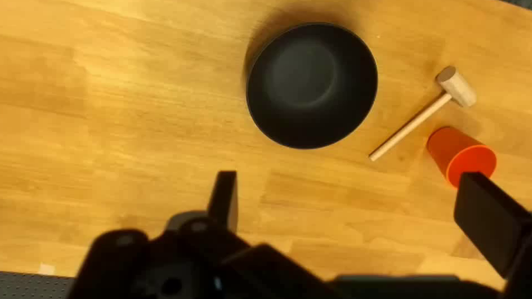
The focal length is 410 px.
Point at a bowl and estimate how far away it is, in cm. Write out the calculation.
Pixel: (310, 127)
Opposite edges: (246, 85), (377, 85)
Span in the image = 377 - 246 = 131 px
Physical span ~ 17.3 cm
Distance from the camera = focal length * physical span / span in the image = 410 * 17.3 / 131 = 54.1 cm
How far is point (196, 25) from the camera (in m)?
0.535
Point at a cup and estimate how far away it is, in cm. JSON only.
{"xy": [451, 147], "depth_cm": 61.8}
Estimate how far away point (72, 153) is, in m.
0.597
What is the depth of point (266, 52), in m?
0.540
